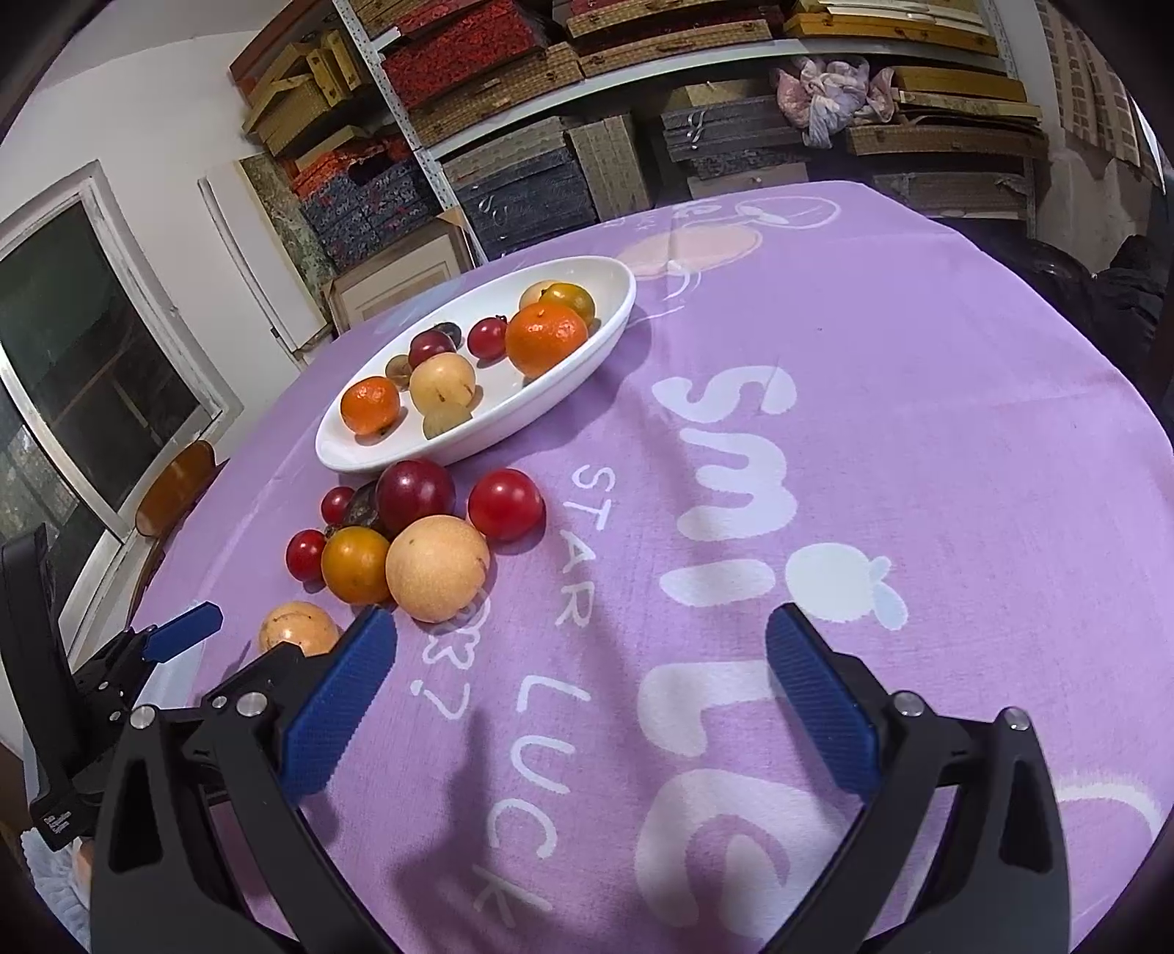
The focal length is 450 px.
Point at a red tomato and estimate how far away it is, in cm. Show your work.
Position in the image: (507, 508)
Endpoints: (479, 530), (531, 479)
Size in pixels = √((531 − 479)² + (530 − 479)²) = 73 px
Actual size ≈ 3.1 cm
Depth = focal length × actual size / size in pixels = 450 × 3.1 / 73 = 19.1 cm
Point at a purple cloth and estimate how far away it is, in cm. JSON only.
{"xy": [833, 412], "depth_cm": 18.0}
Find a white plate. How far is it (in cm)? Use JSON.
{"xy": [507, 405], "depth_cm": 20.8}
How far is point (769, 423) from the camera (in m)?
0.191
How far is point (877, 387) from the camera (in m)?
0.179
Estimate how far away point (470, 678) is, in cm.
15.5
